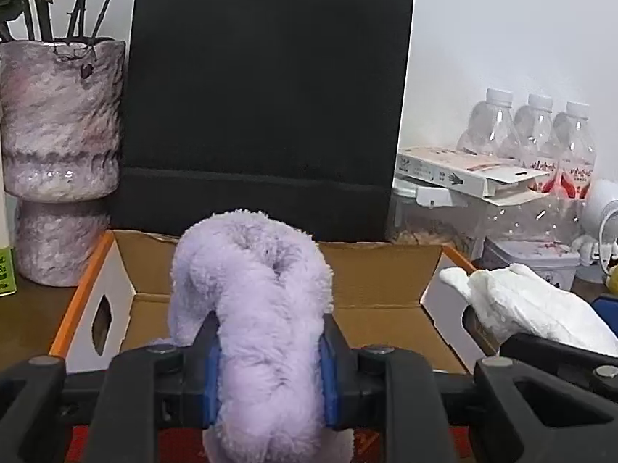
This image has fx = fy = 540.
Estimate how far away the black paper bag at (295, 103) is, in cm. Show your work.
Physical span ~ 25.3 cm
Opposite edges: (124, 84), (401, 115)
Apparent span = sqrt((401 - 124)**2 + (115 - 84)**2) = 279 px
Distance = focal length * physical span / apparent span = 540 * 25.3 / 279 = 49.0 cm
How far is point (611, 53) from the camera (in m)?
0.614
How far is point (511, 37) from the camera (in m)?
0.597
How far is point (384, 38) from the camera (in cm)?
46.6
